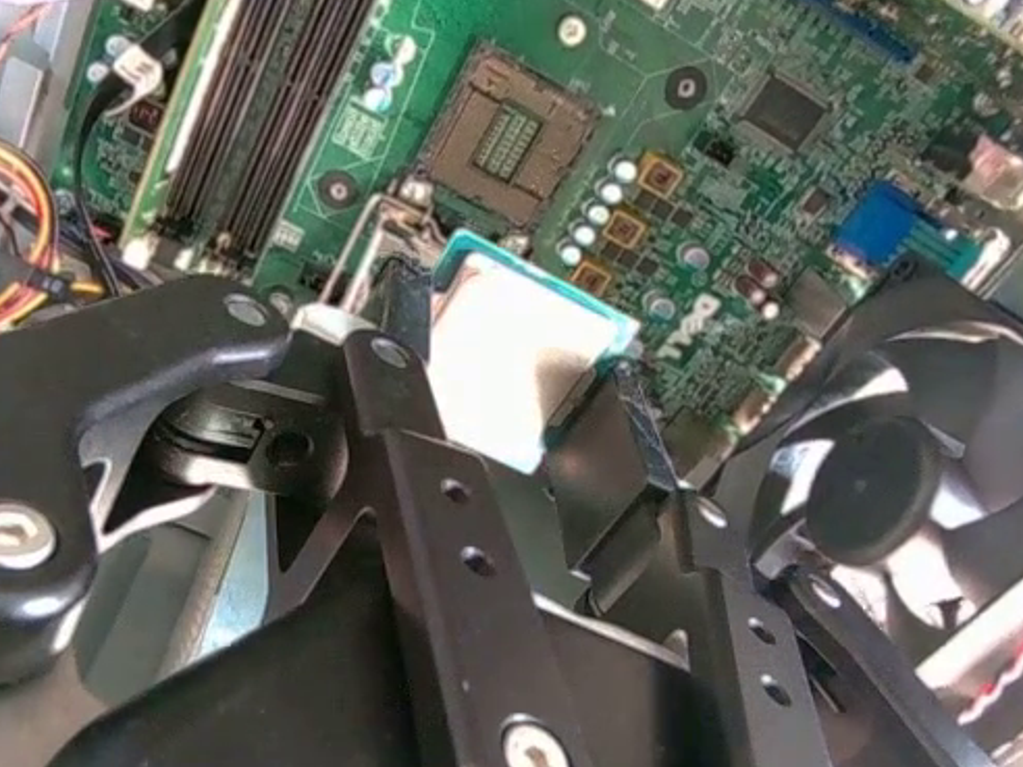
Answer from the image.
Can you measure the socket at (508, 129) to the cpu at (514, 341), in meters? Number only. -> 0.118
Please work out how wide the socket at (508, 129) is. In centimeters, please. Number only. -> 4.1
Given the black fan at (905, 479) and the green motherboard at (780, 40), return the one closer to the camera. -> black fan
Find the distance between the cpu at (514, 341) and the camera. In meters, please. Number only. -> 0.148
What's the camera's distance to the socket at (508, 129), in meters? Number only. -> 0.242
